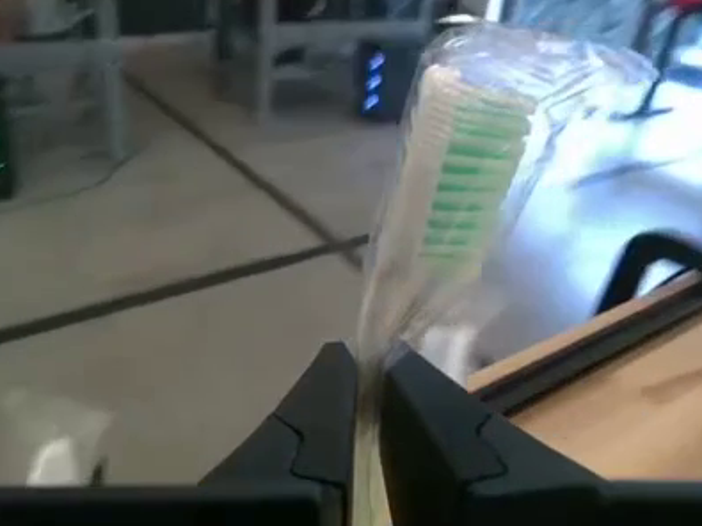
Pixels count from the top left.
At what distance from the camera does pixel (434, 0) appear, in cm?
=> 406.9 centimetres
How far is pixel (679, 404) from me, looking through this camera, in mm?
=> 436 millimetres
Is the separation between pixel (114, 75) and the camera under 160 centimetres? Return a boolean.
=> False
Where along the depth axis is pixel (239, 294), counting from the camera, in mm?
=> 2051 millimetres
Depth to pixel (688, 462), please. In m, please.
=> 0.387 metres
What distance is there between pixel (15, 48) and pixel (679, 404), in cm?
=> 290.8 centimetres
